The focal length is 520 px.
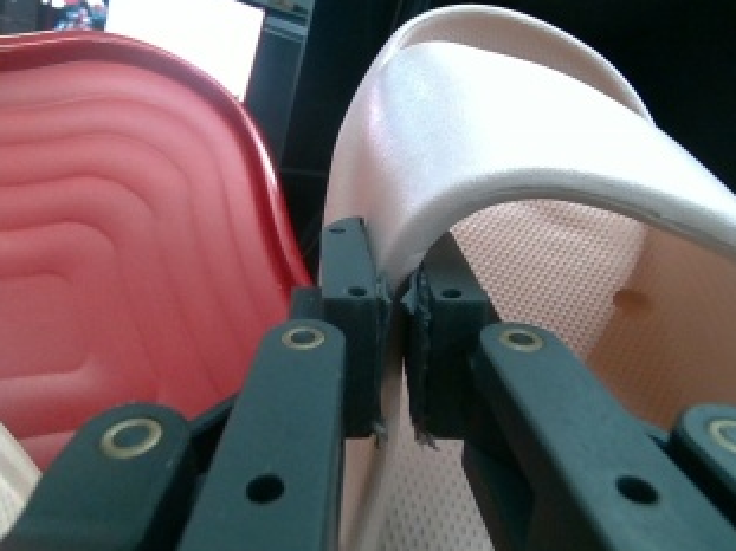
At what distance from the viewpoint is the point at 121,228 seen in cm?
20.6

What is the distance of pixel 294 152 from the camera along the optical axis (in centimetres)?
160.1

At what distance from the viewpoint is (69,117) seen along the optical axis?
219 mm

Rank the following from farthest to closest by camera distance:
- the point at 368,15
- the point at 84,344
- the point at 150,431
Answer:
the point at 368,15, the point at 84,344, the point at 150,431

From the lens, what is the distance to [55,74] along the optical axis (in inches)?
8.81

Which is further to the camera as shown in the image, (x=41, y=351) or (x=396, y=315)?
(x=41, y=351)

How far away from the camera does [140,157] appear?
0.23m

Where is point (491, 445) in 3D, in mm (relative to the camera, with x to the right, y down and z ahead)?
(18, 26, 78)

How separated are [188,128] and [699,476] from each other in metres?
0.25

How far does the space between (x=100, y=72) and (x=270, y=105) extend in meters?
1.55

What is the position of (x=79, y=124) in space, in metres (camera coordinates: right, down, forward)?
(-0.127, -0.067, 0.220)

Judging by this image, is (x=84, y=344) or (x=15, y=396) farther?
(x=84, y=344)

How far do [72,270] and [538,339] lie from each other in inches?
6.84

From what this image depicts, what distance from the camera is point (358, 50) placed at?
1396 millimetres

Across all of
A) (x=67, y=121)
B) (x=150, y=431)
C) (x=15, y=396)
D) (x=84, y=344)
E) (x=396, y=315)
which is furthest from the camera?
(x=67, y=121)

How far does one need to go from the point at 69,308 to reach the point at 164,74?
14.4cm

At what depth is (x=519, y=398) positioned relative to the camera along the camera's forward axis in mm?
65

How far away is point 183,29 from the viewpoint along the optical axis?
1.52m

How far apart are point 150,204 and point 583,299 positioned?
177mm

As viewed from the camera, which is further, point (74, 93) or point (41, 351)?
point (74, 93)

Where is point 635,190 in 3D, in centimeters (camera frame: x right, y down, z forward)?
(4.8, -1.5, 9.4)

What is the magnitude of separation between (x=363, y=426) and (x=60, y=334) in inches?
5.36

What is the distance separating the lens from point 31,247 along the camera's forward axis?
18.0cm
